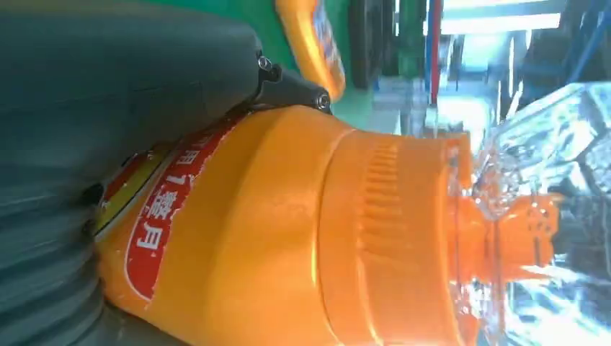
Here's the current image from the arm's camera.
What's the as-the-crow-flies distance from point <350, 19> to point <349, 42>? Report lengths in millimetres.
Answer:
58mm.
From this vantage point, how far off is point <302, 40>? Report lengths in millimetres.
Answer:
486mm.
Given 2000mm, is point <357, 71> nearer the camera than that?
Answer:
Yes.
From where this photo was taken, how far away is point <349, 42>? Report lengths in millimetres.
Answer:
816mm.
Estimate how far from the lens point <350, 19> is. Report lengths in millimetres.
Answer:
782mm.
